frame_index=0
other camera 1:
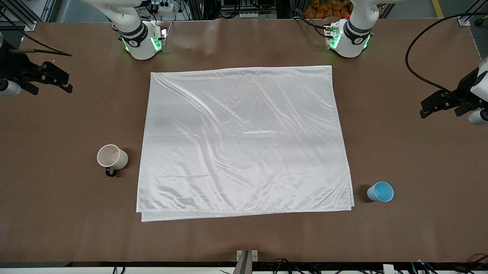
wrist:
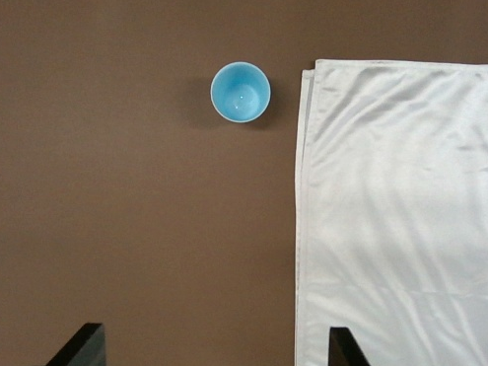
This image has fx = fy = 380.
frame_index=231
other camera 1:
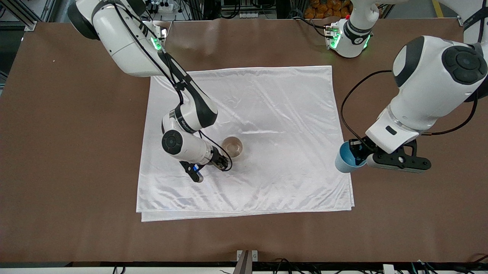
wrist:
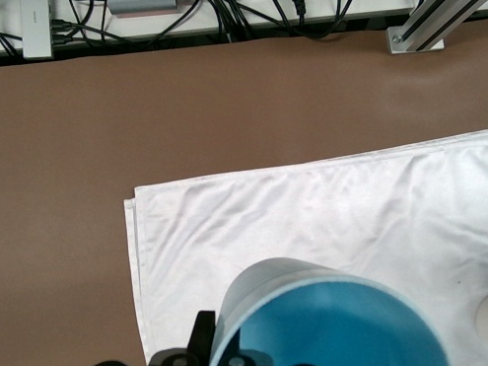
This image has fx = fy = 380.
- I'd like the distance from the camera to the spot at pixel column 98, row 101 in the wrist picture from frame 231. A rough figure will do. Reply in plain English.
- About 534 mm from the camera.
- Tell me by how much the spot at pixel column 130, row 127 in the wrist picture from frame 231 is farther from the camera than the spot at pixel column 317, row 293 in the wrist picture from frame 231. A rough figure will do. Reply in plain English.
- Close to 330 mm.
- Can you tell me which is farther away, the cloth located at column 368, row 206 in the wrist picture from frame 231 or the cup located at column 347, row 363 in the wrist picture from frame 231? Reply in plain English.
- That would be the cloth.
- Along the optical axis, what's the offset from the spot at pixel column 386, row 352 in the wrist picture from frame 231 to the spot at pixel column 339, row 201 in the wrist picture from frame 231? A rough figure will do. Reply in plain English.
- The spot at pixel column 339, row 201 in the wrist picture from frame 231 is farther by 369 mm.
